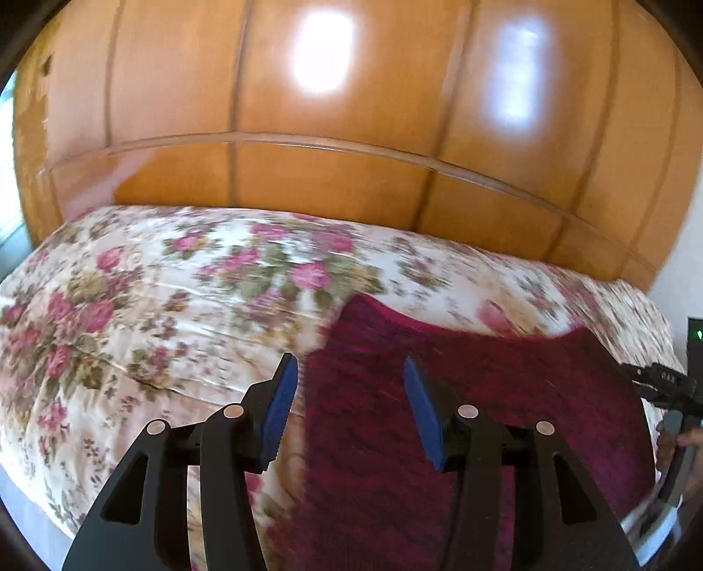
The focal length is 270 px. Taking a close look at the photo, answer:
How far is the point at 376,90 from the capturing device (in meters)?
0.397

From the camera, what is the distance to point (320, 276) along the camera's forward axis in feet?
1.258

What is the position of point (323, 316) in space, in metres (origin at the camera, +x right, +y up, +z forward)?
(-0.032, -0.026, 0.332)

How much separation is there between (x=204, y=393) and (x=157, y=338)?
3.88 inches

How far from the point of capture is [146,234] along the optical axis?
15.47 inches

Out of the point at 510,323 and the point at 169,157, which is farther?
the point at 169,157

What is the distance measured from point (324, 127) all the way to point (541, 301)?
0.532 m

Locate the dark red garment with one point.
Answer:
(475, 395)

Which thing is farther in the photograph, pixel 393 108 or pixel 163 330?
pixel 393 108

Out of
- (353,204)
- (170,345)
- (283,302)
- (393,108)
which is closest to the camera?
(170,345)

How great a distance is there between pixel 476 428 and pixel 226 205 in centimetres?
64.3

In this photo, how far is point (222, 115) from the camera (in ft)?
1.393

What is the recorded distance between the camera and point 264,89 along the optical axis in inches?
15.57

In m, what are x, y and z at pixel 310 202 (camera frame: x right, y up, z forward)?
(-0.083, 0.200, 0.558)

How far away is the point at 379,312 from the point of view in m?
0.336

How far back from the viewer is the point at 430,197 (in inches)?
21.07

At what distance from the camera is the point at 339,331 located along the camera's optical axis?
31.1cm

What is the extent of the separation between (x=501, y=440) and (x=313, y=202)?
1.855 ft

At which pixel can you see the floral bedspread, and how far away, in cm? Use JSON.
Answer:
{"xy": [154, 308], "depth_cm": 28.9}
